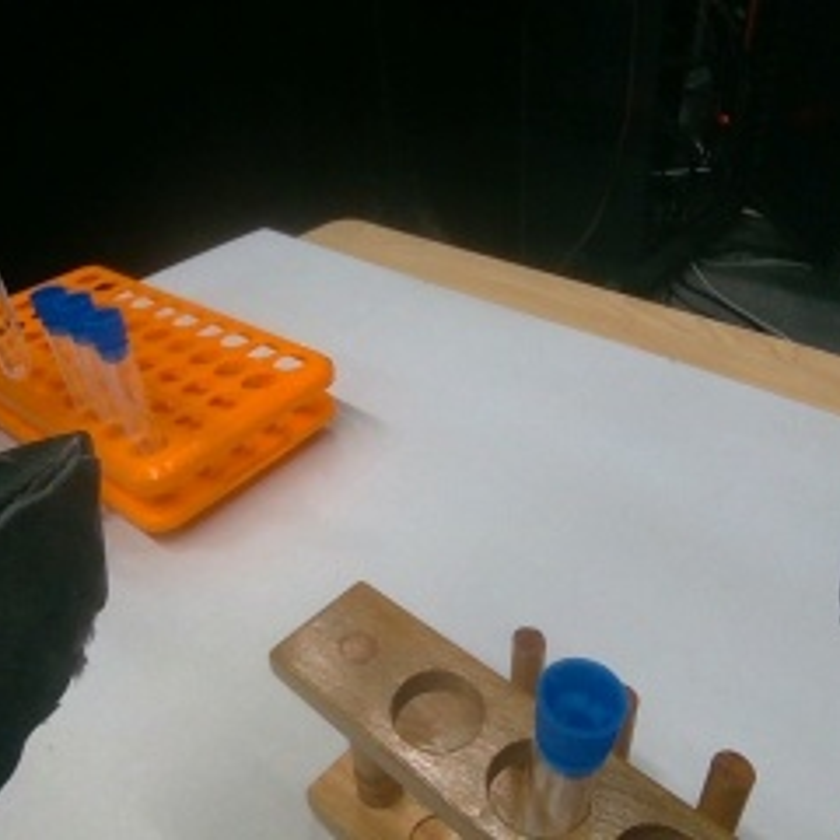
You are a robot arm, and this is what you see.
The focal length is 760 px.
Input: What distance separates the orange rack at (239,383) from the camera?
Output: 38.8 centimetres from the camera.
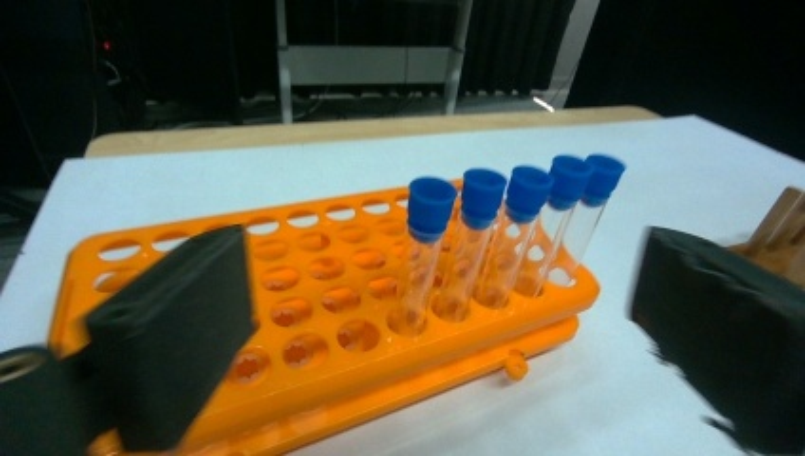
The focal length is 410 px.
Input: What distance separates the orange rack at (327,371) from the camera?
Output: 15.8 centimetres from the camera.
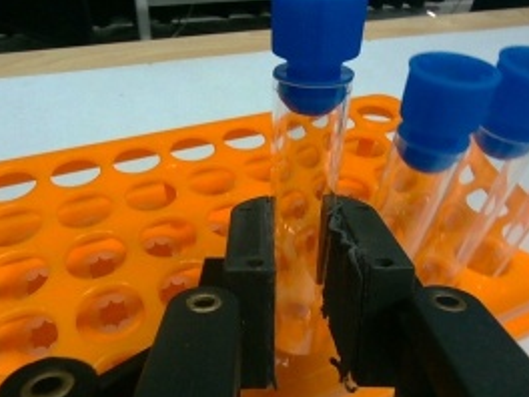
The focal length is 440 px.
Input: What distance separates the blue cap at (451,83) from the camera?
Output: 7.4 centimetres from the camera.
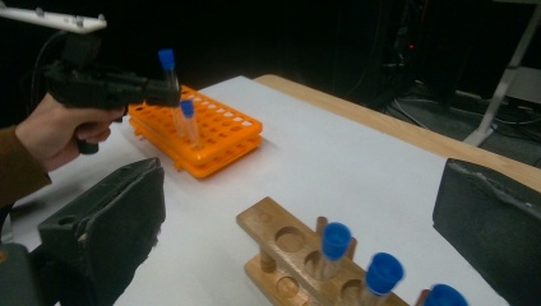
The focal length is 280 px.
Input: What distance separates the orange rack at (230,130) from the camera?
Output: 40.6 centimetres from the camera.
